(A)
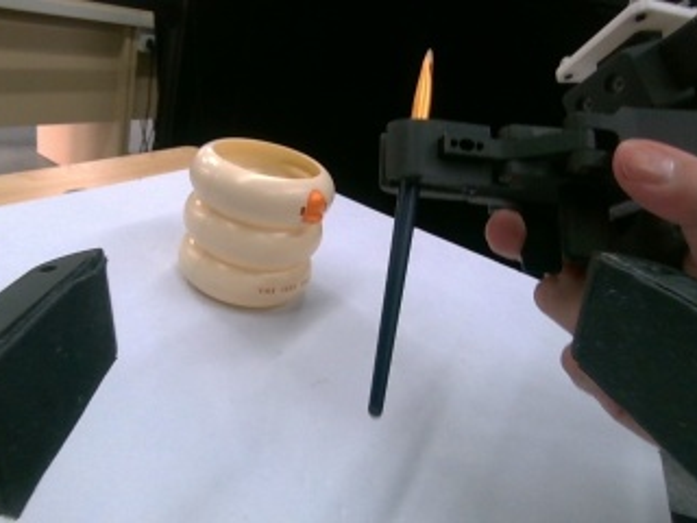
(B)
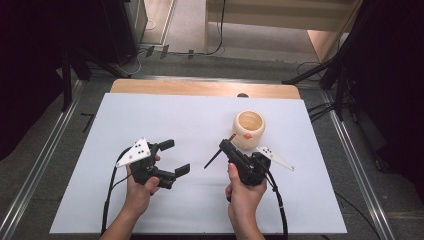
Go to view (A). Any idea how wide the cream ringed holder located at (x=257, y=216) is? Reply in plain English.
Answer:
I'd estimate 9.5 cm.
